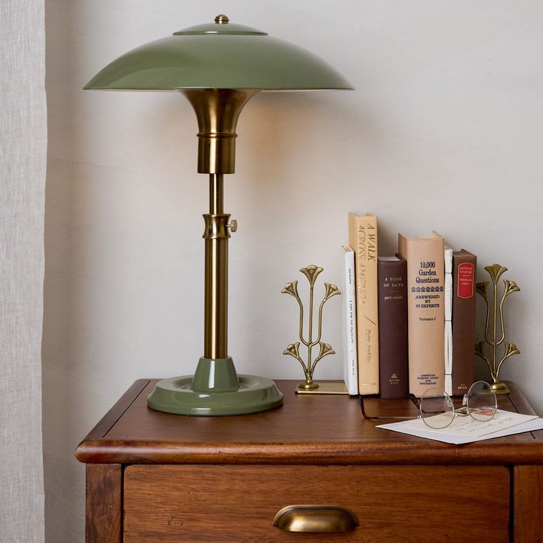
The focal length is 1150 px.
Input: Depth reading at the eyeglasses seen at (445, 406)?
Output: Looks like 1.46 meters.
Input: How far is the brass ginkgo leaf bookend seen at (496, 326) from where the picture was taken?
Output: The brass ginkgo leaf bookend seen at (496, 326) sits about 1.62 meters away.
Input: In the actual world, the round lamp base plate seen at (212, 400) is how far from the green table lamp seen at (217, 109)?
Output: I get 0.37 meters.
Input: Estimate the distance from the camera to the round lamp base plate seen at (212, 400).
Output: The round lamp base plate seen at (212, 400) sits about 1.45 meters away.
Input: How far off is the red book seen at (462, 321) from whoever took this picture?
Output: Roughly 1.52 meters.
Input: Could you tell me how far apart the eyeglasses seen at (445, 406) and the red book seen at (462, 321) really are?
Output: About 0.13 meters, straight-line.
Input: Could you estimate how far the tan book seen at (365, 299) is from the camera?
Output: That's 1.53 meters.
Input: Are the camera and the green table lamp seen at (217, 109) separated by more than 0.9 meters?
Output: yes
